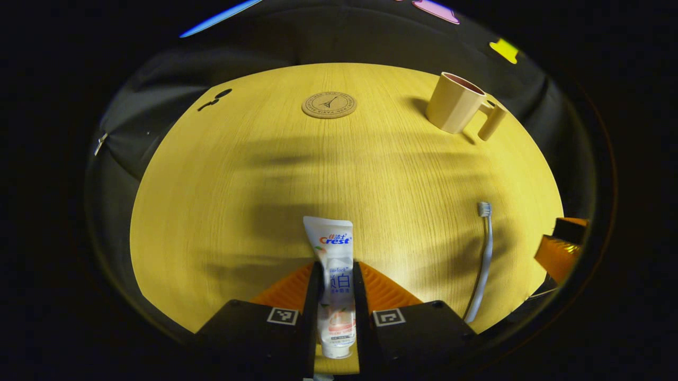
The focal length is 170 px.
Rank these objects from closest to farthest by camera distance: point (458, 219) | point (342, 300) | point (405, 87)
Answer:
point (342, 300)
point (458, 219)
point (405, 87)

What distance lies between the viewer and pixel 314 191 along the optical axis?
172mm

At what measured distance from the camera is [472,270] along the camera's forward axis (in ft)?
0.430

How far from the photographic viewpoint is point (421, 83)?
0.308 m

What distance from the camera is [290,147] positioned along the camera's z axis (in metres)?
0.197

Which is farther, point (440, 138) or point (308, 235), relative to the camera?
point (440, 138)

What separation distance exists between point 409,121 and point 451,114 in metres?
0.071

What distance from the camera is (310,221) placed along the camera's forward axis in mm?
144

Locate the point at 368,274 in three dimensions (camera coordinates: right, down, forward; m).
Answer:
(0.022, 0.067, 0.113)

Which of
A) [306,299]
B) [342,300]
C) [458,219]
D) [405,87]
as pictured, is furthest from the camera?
[405,87]

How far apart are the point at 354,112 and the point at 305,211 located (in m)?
0.184

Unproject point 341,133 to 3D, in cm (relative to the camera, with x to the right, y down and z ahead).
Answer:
(0.3, -9.3, 21.1)

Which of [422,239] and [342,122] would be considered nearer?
[422,239]

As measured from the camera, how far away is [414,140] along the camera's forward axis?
0.211 meters

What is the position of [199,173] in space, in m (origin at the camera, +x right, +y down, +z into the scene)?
(-0.197, -0.034, 0.178)

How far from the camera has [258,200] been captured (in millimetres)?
166

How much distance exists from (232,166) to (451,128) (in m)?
0.330

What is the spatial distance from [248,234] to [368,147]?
7.02 inches

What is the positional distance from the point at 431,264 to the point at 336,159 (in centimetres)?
16.7

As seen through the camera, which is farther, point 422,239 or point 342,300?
point 422,239

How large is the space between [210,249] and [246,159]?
0.132 m

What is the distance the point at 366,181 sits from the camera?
7.00 inches

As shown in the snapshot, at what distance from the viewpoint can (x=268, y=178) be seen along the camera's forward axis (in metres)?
0.178
